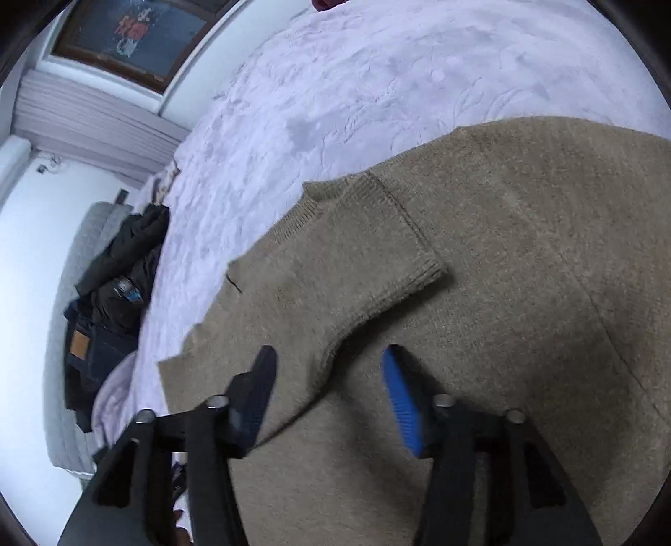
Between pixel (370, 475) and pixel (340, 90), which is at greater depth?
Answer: pixel (340, 90)
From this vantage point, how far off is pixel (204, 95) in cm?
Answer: 124.6
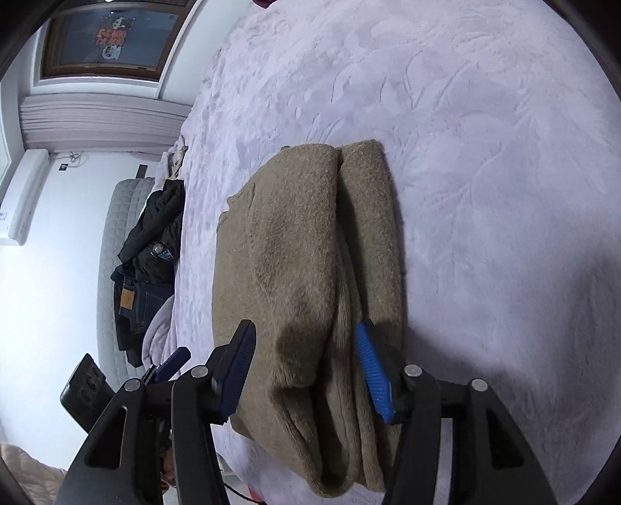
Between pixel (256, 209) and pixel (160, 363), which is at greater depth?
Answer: pixel (160, 363)
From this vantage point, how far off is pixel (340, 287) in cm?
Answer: 13.1
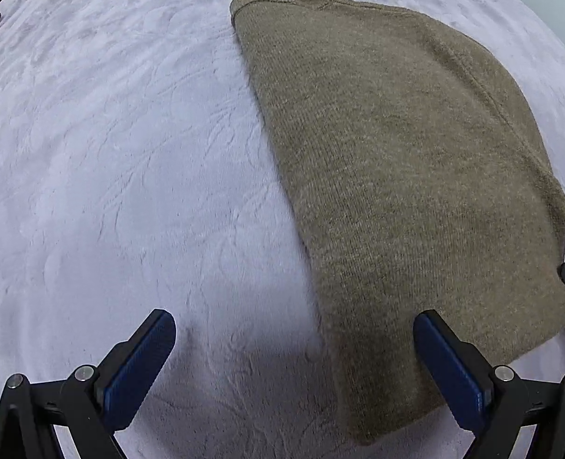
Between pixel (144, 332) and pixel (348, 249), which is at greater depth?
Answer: pixel (348, 249)
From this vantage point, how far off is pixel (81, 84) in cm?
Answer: 19.0
